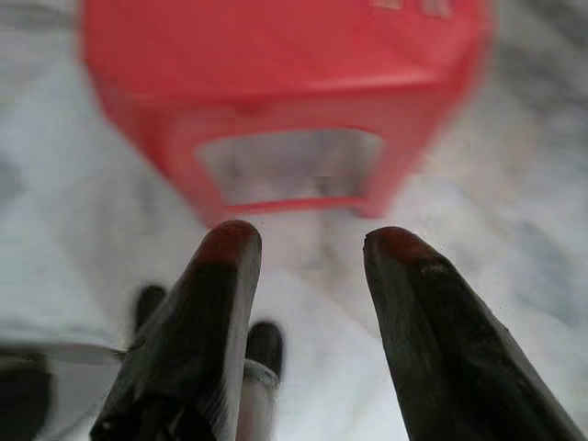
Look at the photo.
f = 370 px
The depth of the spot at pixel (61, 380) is 31 cm.
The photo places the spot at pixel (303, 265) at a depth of 65 cm.
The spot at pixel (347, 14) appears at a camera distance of 23 cm.
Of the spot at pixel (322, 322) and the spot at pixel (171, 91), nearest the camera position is the spot at pixel (171, 91).
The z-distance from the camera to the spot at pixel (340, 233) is 66 cm.
